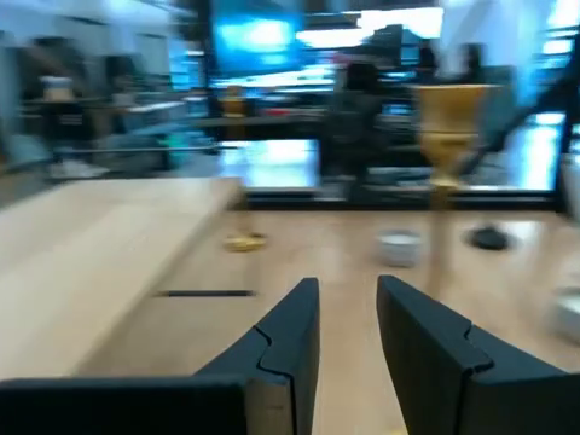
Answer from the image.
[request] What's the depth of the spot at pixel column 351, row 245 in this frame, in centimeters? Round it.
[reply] The depth is 60 cm.
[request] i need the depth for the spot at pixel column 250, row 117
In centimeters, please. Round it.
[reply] Estimated at 112 cm.
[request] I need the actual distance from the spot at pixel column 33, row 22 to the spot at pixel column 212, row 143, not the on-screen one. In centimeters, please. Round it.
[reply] Best guess: 413 cm.
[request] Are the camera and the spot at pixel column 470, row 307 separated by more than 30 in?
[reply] No
